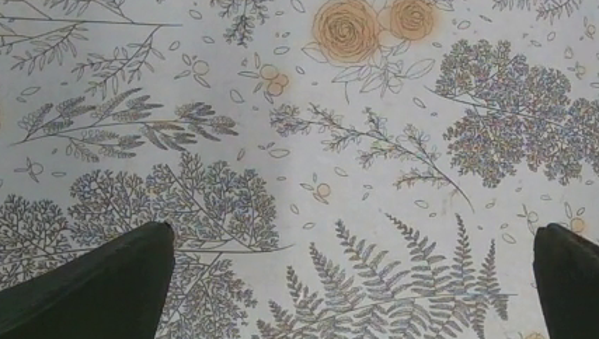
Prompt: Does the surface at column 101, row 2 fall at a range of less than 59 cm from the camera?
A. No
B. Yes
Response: B

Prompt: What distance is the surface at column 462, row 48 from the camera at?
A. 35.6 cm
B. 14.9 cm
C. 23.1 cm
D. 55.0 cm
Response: A

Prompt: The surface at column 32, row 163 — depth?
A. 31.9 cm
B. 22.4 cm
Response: A

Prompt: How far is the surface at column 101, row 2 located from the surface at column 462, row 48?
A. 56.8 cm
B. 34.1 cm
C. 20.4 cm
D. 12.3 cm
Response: C

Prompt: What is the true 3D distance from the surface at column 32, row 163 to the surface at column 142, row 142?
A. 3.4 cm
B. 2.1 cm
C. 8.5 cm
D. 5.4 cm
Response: D

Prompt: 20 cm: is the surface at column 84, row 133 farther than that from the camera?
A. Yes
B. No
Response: A

